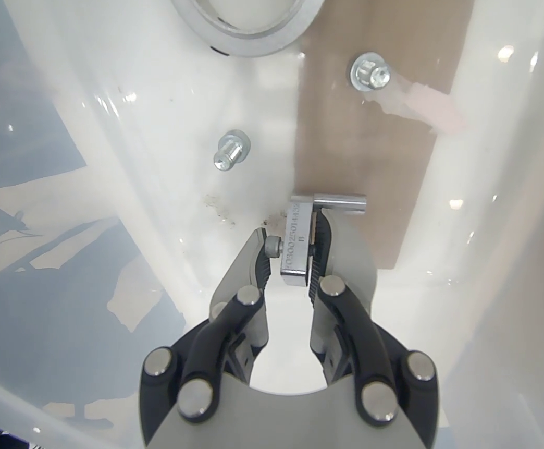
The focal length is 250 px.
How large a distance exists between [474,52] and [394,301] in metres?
0.146

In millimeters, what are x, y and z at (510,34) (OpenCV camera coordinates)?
(87, -69, 80)

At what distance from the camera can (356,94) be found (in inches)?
3.82

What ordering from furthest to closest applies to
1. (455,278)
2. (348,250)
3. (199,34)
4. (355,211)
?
(455,278), (355,211), (348,250), (199,34)

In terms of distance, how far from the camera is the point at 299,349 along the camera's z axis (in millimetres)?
214

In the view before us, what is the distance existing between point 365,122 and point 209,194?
0.080 metres

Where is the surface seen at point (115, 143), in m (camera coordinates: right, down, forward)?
(-0.071, -0.038, 0.116)

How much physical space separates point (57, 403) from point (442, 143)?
18.4 cm

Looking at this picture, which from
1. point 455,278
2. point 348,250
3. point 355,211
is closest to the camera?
point 348,250

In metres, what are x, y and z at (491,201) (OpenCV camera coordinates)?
(0.114, -0.012, 0.120)

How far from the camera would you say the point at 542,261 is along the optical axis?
4.94 inches

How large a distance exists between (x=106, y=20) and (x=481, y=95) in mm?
146

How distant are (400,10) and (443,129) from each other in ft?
0.161

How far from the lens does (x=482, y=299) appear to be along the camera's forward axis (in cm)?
16.2

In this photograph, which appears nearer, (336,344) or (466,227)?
(336,344)

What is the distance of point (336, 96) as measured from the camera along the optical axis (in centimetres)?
9.8

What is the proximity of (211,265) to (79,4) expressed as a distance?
13.3 cm

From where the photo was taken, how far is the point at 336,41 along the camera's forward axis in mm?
87

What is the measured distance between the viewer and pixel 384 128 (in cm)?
10.4

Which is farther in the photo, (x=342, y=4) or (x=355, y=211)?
(x=355, y=211)

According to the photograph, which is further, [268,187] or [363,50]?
[268,187]

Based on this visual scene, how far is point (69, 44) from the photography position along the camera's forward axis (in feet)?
0.305

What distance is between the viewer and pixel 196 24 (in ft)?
0.253
